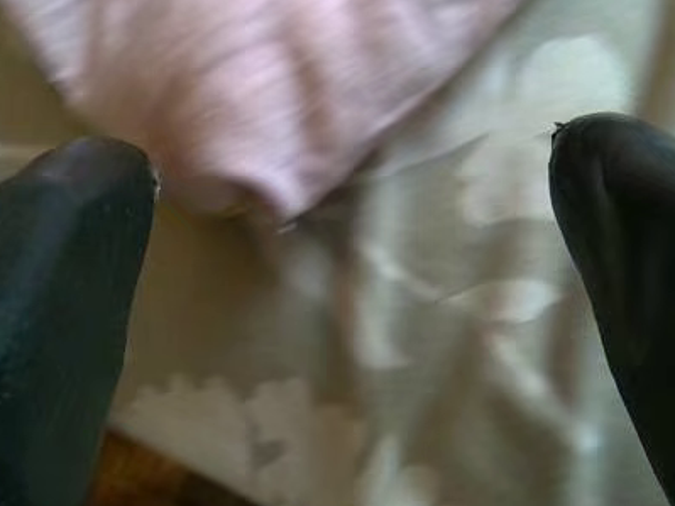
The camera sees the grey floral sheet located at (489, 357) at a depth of 13.5 centimetres.
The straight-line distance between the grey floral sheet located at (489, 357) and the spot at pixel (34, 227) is 9.6 centimetres.
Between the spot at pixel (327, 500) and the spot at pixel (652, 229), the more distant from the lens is the spot at pixel (327, 500).
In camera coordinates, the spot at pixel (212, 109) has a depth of 10.5 centimetres.
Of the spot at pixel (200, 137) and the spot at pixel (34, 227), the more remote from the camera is the spot at pixel (200, 137).
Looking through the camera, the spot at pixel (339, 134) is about 10.5 centimetres away.
